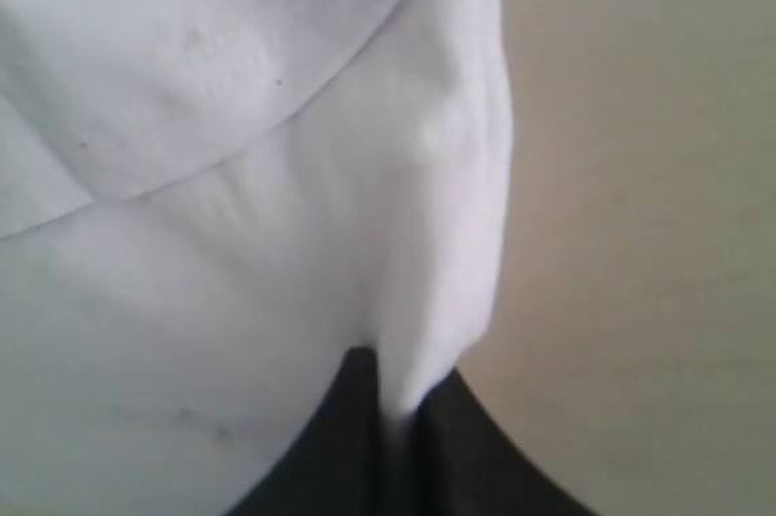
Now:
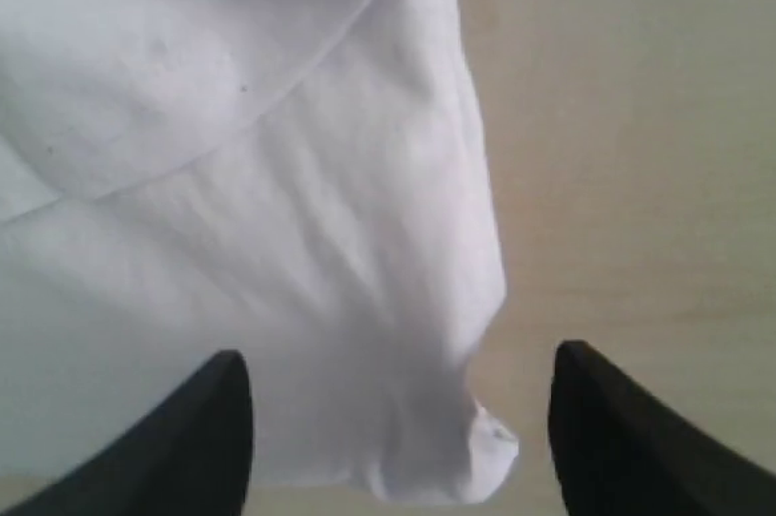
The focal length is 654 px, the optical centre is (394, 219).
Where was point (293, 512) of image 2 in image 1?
out of view
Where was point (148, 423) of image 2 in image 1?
on the gripper
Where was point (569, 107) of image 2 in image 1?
out of view
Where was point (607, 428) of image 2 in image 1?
on the gripper
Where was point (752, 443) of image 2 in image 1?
out of view
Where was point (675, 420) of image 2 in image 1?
on the gripper
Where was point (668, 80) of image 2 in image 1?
out of view
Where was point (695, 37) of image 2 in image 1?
out of view
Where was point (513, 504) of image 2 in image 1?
out of view
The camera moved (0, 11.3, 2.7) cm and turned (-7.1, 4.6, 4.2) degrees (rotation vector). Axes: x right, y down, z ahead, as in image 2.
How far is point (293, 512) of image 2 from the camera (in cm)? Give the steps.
Same point in image 1: out of view, so can't triangulate
Depth ≈ 19.1 cm
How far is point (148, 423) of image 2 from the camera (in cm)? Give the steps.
Same point in image 1: it moves with the camera, so can't triangulate
Depth ≈ 9.1 cm
